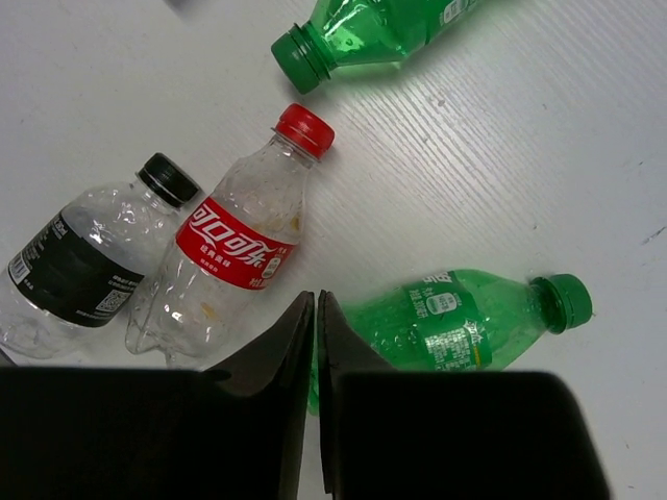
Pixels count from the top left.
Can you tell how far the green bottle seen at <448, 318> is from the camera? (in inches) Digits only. 7.8
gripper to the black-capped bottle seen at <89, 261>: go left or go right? left
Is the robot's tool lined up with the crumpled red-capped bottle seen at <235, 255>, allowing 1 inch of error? no
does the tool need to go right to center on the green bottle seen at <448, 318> yes
